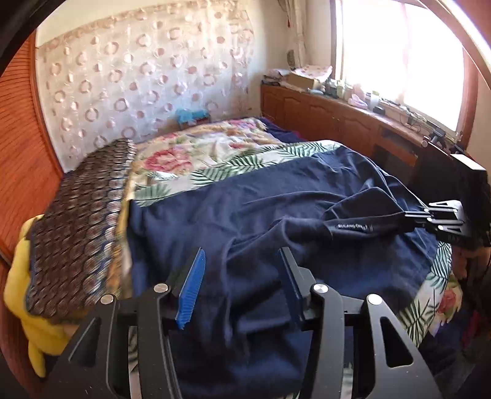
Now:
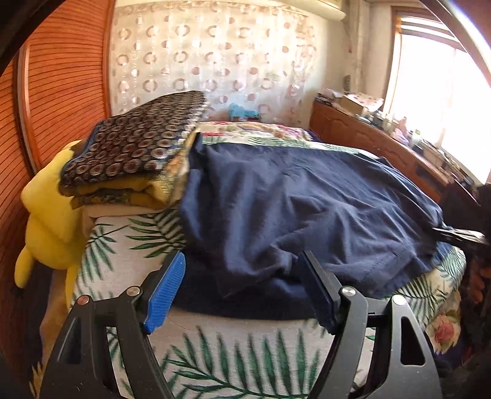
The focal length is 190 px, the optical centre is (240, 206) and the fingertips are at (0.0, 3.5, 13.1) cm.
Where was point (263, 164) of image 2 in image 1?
[208, 211]
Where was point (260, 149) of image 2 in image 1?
[204, 192]
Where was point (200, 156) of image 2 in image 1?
[139, 237]
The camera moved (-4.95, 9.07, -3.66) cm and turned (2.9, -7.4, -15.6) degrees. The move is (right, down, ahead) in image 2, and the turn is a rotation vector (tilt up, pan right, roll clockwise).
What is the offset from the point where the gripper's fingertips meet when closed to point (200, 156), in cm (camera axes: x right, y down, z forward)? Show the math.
In image 1: (139, 237)
Lens distortion: noticeable, but triangulation still works here
With the camera's turn undone = (139, 237) rotated by (-2.9, 7.4, 15.6) degrees = (162, 221)
Parallax in y = 221 − 156 = 65 px
Pixels from centre = 221 − 206 = 15 px
Depth = (focal length × move down − pixels from centre × move ahead) / parallax = (190 × 9.07 − 15 × (-3.66)) / 65 = (1723.3 − (-54.9)) / 65 = 1778.2 / 65 = 27.4 cm
Right of the camera ≈ -5.9 cm
Down from the camera ≈ -7.5 cm
From the fingertips = (right, down, depth) − fingertips = (-5.9, -7.5, 27.4) − (0.0, 3.5, 13.1) = (-5.9, -11.0, 14.3) cm
Would the fingertips close on that exact spot? no
